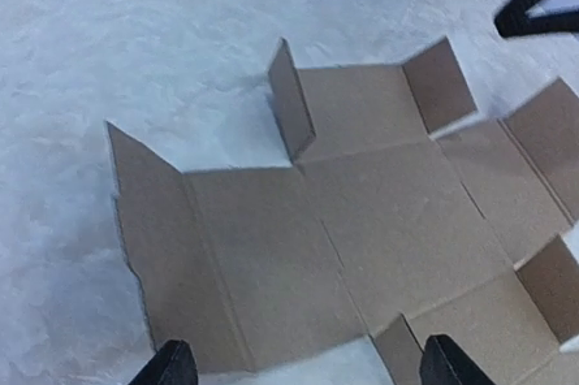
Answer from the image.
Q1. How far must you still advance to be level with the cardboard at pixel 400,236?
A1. Around 5.2 inches to go.

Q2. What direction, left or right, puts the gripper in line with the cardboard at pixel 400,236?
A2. Looks like right.

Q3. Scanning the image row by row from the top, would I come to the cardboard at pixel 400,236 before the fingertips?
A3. Yes.

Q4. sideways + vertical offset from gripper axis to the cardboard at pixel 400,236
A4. Move the gripper 2.1 inches right and 2.8 inches down.

